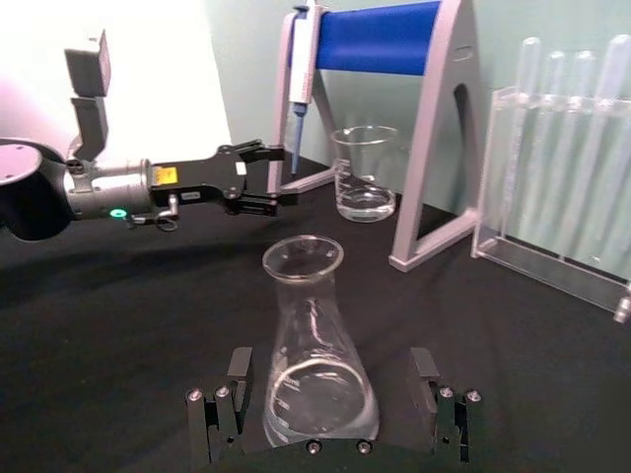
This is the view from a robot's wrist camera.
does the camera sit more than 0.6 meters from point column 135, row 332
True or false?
false
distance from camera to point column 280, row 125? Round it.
60 centimeters
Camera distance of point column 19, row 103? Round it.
88 centimeters
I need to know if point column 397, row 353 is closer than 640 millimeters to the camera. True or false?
true
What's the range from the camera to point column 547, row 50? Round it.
39 centimeters
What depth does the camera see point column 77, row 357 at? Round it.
37 centimeters
